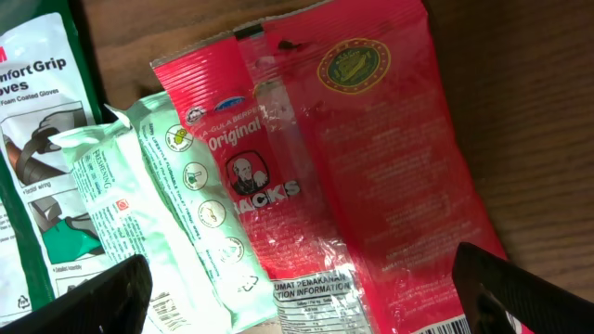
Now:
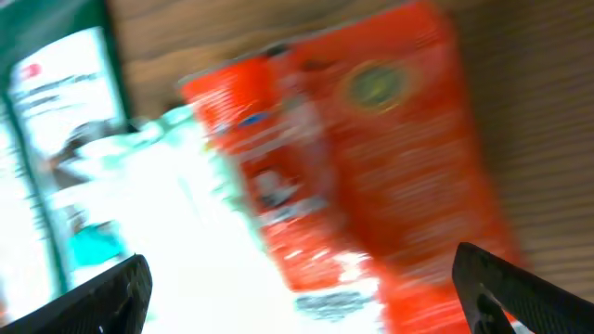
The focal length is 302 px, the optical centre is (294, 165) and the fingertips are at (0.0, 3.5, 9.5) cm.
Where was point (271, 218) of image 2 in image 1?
[247, 206]
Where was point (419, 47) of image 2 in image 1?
[397, 25]
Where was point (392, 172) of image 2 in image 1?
[370, 153]
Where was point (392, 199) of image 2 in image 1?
[371, 181]
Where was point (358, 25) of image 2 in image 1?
[335, 2]
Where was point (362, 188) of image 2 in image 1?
[341, 171]
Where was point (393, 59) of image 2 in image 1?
[372, 38]
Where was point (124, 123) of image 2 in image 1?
[95, 113]
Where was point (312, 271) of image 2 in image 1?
[289, 258]
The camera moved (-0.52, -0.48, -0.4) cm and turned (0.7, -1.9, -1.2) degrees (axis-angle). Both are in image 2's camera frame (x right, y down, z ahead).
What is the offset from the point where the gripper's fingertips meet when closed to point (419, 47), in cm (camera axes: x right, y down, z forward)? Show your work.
Match in image 1: (397, 25)
Lens distortion: small
With the camera's turn undone = (397, 25) rotated by (-0.7, 1.9, 1.2) degrees = (411, 30)
Disparity in y = 30 - 47 = -17 px
Pixels from centre = 30 - 165 = -135 px
Depth = (focal length * move down - pixels from centre * move ahead) / disparity = (302 * (-0.48) - (-135) * (-0.4)) / (-17) = (-144.96 - 54) / (-17) = -198.96 / (-17) = 11.7 cm
Right of the camera = (x - centre x) * depth / focal length = (419 - 294) * 11.7 / 302 = 4.8 cm
Down from the camera = (y - centre y) * depth / focal length = (47 - 165) * 11.7 / 302 = -4.6 cm
From the fingertips = (right, down, depth) - fingertips = (4.8, -4.6, 11.7) - (0.0, 3.5, 9.5) = (4.8, -8.1, 2.2) cm
Is that point where the fingertips would close? no
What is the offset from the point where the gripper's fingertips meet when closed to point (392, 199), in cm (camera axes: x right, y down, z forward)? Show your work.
Match in image 1: (371, 181)
Lens distortion: small
With the camera's turn undone = (371, 181) rotated by (-0.7, 1.9, 1.2) degrees = (381, 187)
Disparity in y = 187 - 199 = -12 px
Pixels from centre = 187 - 165 = 22 px
Depth = (focal length * move down - pixels from centre * move ahead) / disparity = (302 * (-0.48) - 22 * (-0.4)) / (-12) = (-144.96 - (-8.8)) / (-12) = -136.16 / (-12) = 11.3 cm
Right of the camera = (x - centre x) * depth / focal length = (392 - 294) * 11.3 / 302 = 3.7 cm
Down from the camera = (y - centre y) * depth / focal length = (199 - 165) * 11.3 / 302 = 1.3 cm
From the fingertips = (right, down, depth) - fingertips = (3.7, 1.3, 11.3) - (0.0, 3.5, 9.5) = (3.7, -2.2, 1.8) cm
Is that point where the fingertips would close? no
